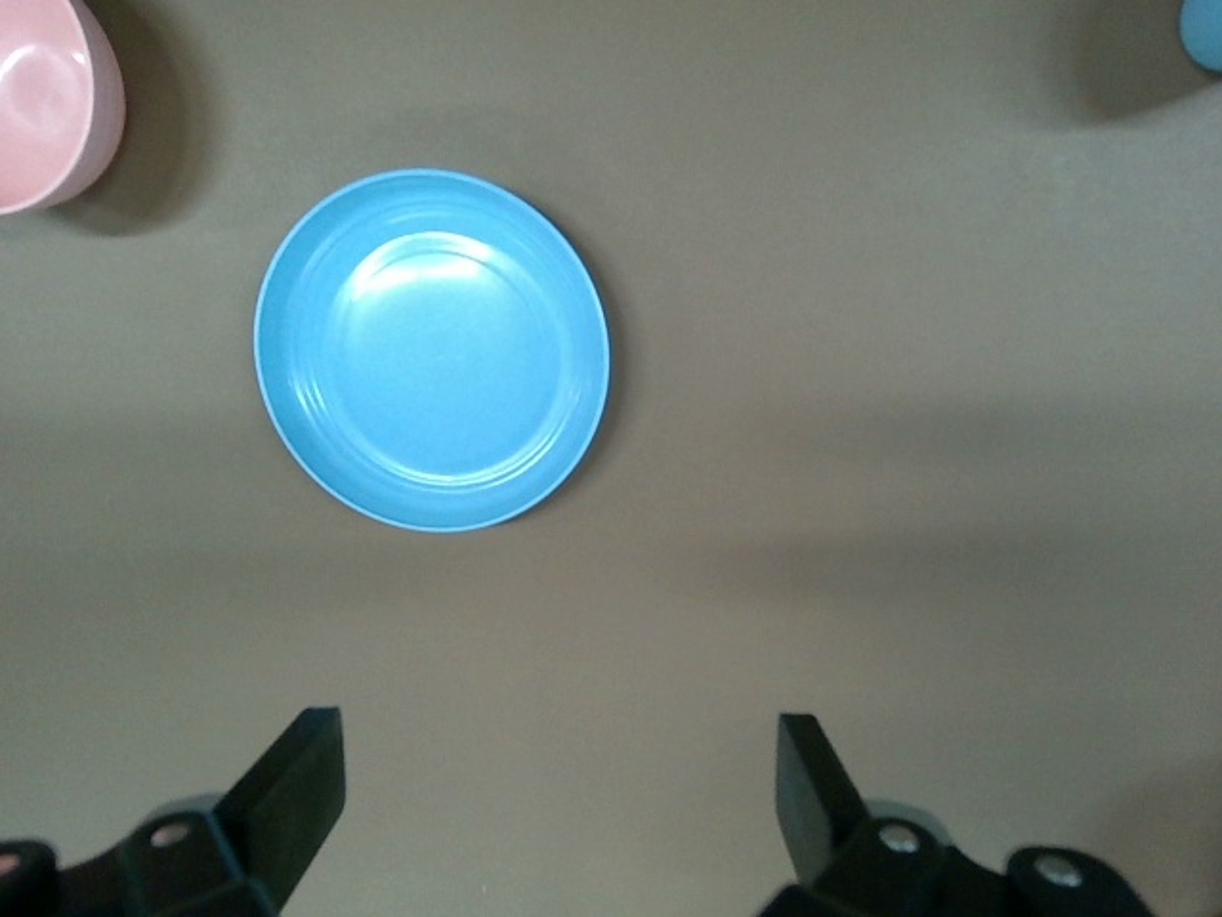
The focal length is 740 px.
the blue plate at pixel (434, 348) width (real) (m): 0.202
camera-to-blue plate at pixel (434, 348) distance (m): 0.427
